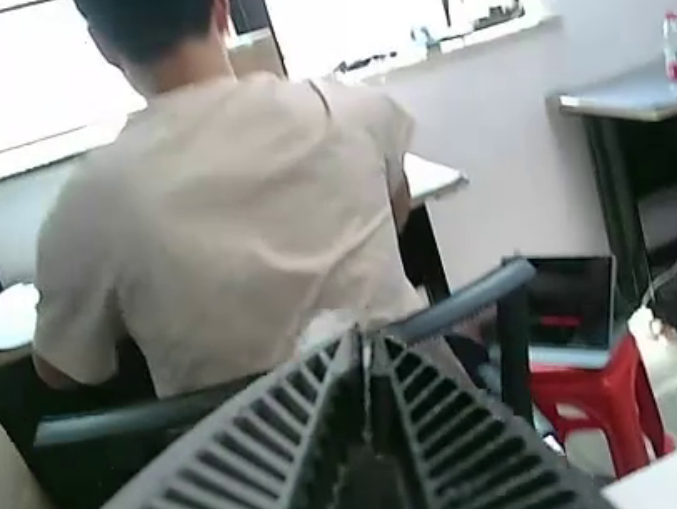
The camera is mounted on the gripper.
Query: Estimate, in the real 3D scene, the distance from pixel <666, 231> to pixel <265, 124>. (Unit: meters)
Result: 1.94
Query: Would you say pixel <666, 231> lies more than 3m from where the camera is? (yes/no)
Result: no
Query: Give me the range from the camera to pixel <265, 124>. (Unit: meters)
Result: 0.87
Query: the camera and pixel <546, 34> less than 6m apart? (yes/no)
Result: yes
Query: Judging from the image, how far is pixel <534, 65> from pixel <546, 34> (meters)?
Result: 0.11
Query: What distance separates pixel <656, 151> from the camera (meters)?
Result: 2.34
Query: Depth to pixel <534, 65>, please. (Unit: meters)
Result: 2.50
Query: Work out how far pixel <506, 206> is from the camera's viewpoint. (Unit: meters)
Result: 2.61
